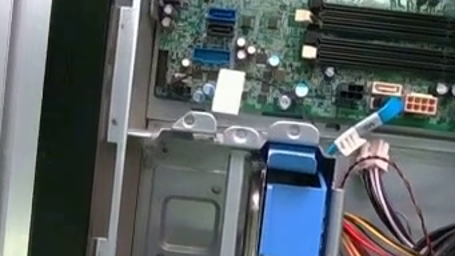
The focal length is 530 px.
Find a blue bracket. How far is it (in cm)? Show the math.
Location: (295, 190)
Edges: (264, 201), (326, 207)
Size in the image = sqrt((326 - 264)**2 + (207 - 201)**2) = 62 px
Physical size ~ 2.2 cm
Depth = focal length * physical size / size in the image = 530 * 2.2 / 62 = 18.8 cm
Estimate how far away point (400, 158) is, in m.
0.329
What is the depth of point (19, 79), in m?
0.344
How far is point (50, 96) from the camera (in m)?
0.166
